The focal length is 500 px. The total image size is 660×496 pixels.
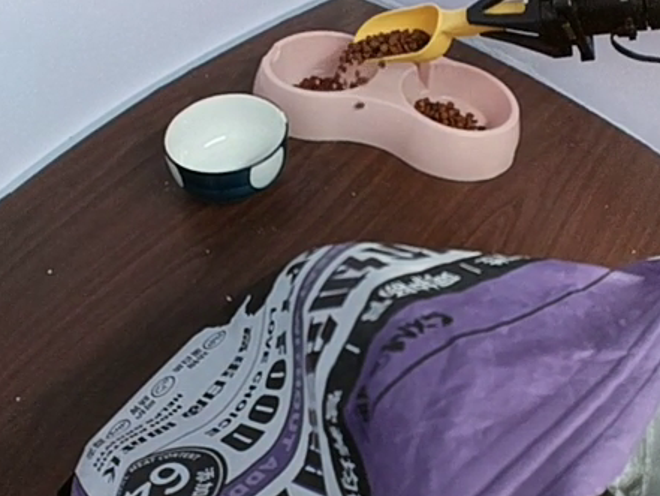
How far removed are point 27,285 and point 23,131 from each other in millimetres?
189

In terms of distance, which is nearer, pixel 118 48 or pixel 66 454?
pixel 66 454

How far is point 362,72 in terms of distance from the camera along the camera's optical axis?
561 mm

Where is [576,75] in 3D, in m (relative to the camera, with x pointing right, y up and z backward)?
(0.356, 0.263, -0.655)

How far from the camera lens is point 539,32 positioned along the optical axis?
1.197 feet

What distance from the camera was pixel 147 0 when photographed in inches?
20.81

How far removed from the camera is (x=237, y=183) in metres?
0.424

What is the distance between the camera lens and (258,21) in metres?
0.693

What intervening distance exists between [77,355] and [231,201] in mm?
190

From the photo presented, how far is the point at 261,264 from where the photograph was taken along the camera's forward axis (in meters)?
0.435

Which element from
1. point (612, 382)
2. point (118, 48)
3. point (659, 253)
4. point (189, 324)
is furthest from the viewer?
point (118, 48)

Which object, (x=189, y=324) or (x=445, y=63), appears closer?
(x=189, y=324)

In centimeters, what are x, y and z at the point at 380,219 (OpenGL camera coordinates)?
(4.7, 2.7, -46.9)

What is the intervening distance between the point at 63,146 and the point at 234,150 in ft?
0.734

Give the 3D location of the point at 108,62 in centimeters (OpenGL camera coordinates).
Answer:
(-26.3, 22.1, -53.4)

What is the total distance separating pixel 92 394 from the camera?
356mm

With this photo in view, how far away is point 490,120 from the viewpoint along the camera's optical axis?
544 millimetres

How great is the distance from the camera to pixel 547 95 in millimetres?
621

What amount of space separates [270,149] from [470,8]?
0.732ft

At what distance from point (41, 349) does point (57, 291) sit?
57 millimetres

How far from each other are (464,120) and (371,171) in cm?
12.6

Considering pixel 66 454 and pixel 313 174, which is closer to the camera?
pixel 66 454

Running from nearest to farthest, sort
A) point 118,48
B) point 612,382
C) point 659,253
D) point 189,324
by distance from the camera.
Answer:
point 612,382, point 189,324, point 659,253, point 118,48
